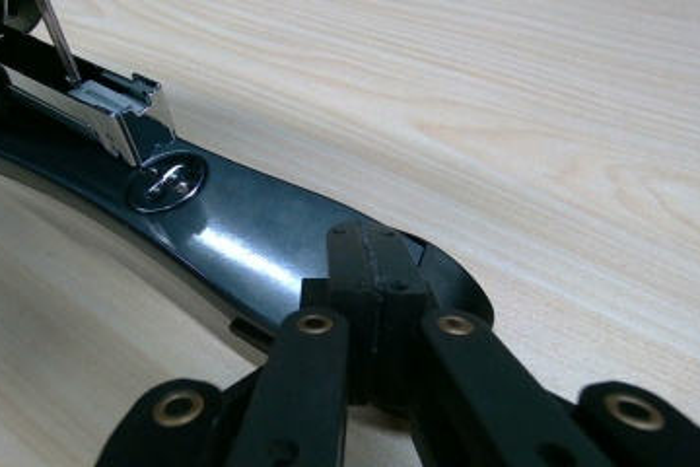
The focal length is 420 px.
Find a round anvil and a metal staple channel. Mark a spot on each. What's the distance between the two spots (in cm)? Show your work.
Round anvil: pixel (166, 181), depth ≈ 13.1 cm
Metal staple channel: pixel (109, 104), depth ≈ 12.0 cm
Offset across the image ≈ 2.4 cm
Depth offset = 13.1 - 12.0 = 1.1 cm
Total distance = sqrt(offset across the image^2 + depth offset^2) = sqrt(2.4^2 + 1.1^2) = 2.6 cm
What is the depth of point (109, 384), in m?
0.11
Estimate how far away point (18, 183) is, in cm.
16.0
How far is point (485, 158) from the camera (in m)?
0.17
